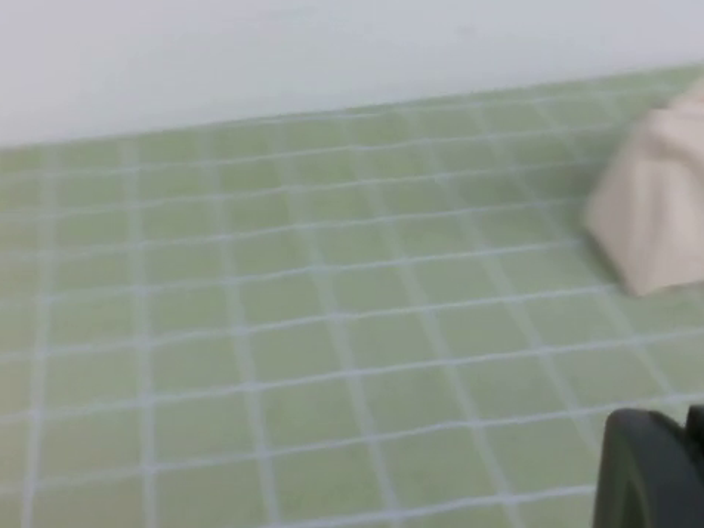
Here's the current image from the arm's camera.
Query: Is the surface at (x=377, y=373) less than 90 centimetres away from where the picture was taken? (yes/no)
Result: Yes
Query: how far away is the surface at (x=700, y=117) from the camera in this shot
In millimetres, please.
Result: 433 millimetres
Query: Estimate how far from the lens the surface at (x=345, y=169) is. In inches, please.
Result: 22.2 inches
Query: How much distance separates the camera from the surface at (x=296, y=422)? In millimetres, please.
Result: 403 millimetres
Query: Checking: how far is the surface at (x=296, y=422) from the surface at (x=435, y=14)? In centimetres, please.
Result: 32.6 centimetres
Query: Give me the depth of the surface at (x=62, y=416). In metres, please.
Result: 0.402 metres
